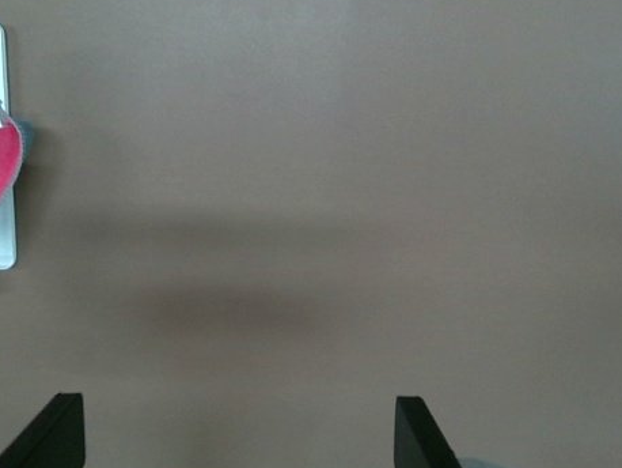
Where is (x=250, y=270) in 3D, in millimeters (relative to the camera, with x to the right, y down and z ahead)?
(-64, 37, 551)

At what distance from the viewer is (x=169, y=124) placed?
50.0 centimetres

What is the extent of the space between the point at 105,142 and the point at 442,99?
33.6 centimetres

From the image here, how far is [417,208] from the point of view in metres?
0.557

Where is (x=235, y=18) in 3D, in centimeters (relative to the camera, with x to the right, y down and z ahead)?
(-7.1, -20.3, 48.2)

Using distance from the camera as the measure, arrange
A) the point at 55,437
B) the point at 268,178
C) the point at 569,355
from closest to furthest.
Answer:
the point at 55,437 < the point at 268,178 < the point at 569,355

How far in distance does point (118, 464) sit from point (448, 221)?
0.454m

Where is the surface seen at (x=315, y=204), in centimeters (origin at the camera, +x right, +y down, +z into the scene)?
(0.4, -3.0, 54.2)

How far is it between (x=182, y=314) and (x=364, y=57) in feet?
1.055

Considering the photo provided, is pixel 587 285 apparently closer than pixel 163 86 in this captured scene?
No

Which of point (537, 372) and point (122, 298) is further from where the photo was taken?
point (537, 372)

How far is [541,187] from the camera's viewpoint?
569 millimetres

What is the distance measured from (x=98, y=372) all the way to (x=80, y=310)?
0.072m

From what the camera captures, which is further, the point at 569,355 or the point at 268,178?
the point at 569,355

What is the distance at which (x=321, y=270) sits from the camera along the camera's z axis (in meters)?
0.561

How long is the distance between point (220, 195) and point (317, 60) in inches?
6.41

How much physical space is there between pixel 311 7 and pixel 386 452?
497mm

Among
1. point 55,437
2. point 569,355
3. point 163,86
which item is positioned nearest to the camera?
point 55,437

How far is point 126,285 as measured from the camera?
0.538 metres

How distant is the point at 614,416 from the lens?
660 millimetres

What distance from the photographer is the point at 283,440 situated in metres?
0.611

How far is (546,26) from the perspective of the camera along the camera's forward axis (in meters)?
0.524

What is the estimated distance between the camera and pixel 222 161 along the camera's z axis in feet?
1.695
